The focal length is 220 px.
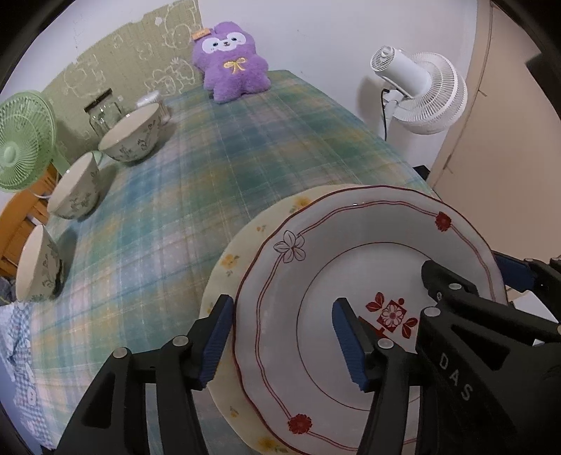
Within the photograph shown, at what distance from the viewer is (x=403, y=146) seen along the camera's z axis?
87.5cm

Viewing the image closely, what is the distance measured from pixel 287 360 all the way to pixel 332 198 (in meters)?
0.106

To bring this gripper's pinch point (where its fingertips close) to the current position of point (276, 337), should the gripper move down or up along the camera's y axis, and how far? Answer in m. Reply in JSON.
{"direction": "down", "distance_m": 0.020}

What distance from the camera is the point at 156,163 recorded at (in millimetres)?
279

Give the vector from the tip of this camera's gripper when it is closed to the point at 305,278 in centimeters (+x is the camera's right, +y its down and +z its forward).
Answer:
(1.5, -1.3, 0.6)

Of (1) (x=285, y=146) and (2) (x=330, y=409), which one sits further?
(1) (x=285, y=146)

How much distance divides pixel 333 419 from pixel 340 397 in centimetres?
1.6

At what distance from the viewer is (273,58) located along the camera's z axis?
1.337ft

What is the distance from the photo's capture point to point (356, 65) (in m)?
0.470

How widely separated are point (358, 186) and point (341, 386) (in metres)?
0.136

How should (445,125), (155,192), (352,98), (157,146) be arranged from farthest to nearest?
(352,98)
(445,125)
(157,146)
(155,192)

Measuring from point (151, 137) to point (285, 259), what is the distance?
0.299 metres

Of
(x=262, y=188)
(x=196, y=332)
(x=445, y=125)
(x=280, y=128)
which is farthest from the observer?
(x=445, y=125)

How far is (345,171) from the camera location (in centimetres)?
22.5

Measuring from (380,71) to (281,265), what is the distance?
55.9 cm

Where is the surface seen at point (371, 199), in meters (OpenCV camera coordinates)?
(0.060, -0.030, 0.135)

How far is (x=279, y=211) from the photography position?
0.153 meters

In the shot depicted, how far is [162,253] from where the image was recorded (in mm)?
199

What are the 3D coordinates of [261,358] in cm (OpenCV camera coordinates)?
(-1.2, 6.4, 10.8)

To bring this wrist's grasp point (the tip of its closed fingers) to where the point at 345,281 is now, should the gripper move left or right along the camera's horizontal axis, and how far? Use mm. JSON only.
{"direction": "right", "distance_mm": 41}

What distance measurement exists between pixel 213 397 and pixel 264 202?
17.6cm

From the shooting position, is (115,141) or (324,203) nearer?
(324,203)

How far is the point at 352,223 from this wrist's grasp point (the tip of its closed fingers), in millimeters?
68

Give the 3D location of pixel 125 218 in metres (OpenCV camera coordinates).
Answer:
(-0.211, -0.034, 0.232)

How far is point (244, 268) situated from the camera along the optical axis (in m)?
0.133

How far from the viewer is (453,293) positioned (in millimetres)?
71
